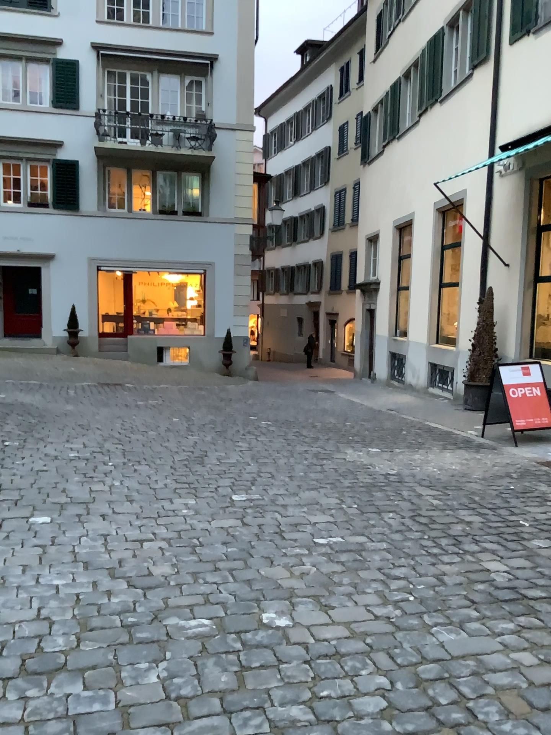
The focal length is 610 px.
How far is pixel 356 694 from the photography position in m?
2.14

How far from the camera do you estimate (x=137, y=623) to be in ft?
8.27

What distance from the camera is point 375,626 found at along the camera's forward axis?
2.62 metres

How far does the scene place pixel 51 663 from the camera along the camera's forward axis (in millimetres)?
2211

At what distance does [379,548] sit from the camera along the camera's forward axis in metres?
3.56

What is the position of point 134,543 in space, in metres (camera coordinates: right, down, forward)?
(-0.78, 1.02, 3.40)

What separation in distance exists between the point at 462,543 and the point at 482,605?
2.81 feet

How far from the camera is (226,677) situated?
7.15 ft

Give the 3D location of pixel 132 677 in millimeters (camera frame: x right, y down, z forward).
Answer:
(-500, 1118, 2152)

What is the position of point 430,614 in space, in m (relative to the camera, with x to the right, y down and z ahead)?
(0.70, 1.15, 2.75)

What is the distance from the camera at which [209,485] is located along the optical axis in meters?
4.70

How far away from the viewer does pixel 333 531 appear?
382 cm

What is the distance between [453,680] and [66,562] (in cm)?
189

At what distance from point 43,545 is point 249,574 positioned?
44.3 inches

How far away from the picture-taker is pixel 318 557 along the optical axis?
3.38 metres
